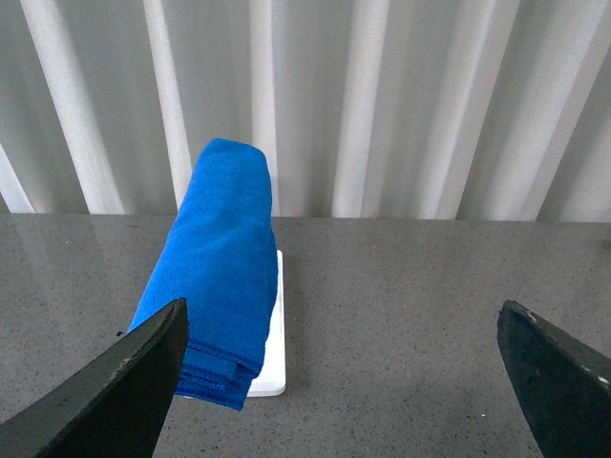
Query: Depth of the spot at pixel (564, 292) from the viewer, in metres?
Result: It's about 0.548 m away.
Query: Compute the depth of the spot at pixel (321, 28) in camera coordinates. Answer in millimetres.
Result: I'd say 545 mm.
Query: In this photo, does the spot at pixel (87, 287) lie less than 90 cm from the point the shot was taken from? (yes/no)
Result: Yes
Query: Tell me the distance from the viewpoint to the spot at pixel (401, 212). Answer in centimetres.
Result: Somewhere near 73.3 cm.
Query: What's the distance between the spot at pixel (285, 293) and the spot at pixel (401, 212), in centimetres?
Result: Just about 32.4 cm.
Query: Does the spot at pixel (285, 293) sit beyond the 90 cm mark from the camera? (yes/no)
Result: No
